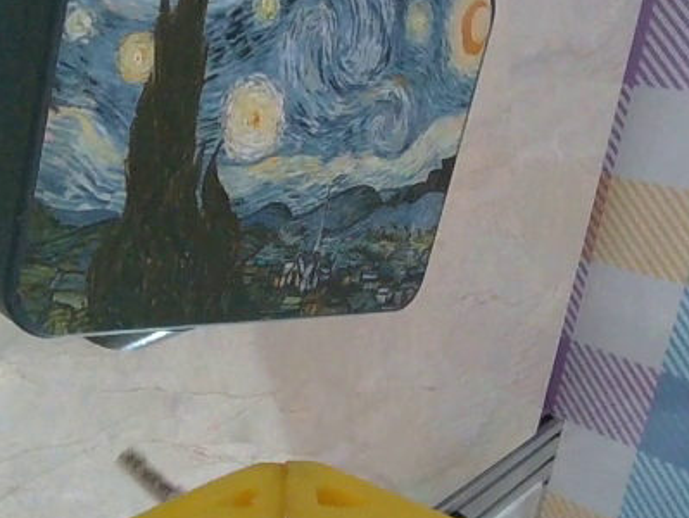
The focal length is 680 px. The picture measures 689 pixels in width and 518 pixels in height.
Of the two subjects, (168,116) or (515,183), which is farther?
(515,183)

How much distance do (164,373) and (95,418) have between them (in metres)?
0.035

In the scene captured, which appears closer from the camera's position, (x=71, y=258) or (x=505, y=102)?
(x=71, y=258)

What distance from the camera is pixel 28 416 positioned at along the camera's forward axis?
0.237 m

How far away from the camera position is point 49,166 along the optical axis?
13.8 centimetres

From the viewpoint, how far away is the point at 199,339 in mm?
294

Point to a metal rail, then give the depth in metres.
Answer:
[499, 473], 0.647 metres

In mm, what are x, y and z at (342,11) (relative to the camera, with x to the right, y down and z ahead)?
(-1, -71, 193)

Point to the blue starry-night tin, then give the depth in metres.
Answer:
[258, 85], 0.177 metres

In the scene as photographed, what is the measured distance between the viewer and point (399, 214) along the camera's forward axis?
248mm

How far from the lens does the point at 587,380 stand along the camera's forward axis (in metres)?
0.738

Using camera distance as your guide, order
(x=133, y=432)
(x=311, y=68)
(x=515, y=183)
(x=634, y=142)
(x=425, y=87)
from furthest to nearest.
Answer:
1. (x=634, y=142)
2. (x=515, y=183)
3. (x=133, y=432)
4. (x=425, y=87)
5. (x=311, y=68)

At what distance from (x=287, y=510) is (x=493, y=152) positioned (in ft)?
1.339

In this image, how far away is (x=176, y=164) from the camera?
0.539 feet

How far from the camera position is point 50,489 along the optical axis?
254 mm

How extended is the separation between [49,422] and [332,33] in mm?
172

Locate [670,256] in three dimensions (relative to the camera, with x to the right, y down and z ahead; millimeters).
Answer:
(309, -3, 674)

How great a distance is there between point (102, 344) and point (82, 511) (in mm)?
78

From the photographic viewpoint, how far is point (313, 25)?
18.6cm
